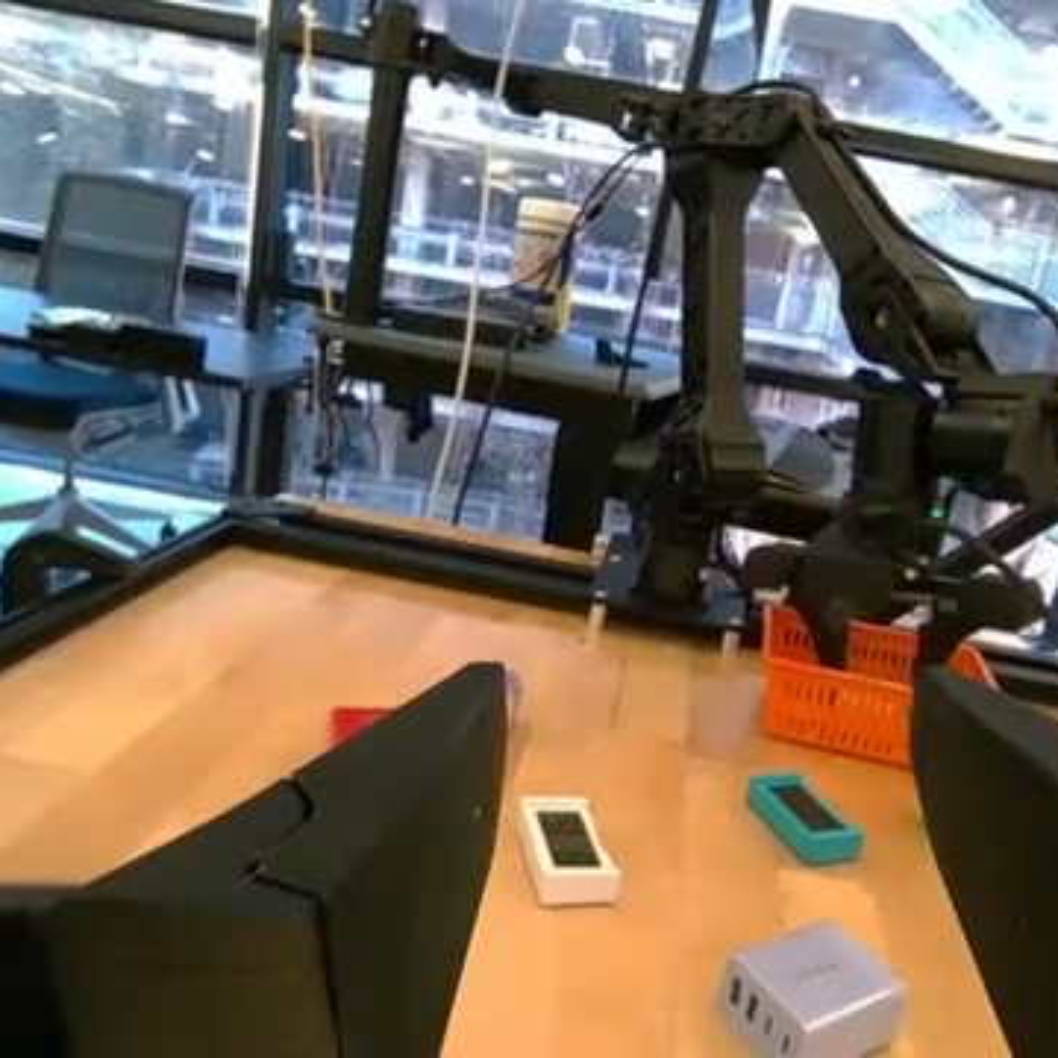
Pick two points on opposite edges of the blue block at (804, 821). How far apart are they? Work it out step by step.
Real size ≈ 6.8 cm
Edges: (754, 776), (848, 861)
Apparent size = √((848 − 754)² + (861 − 776)²) = 127 px
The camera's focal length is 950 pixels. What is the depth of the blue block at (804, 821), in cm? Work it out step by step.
Depth = focal length × real size ÷ apparent size = 950 × 6.8 ÷ 127 = 50.9 cm
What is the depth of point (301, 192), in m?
3.561
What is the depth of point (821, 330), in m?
3.570
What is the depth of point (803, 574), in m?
0.631
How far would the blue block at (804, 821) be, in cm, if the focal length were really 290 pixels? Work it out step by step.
Depth = focal length × real size ÷ apparent size = 290 × 6.8 ÷ 127 = 15.5 cm
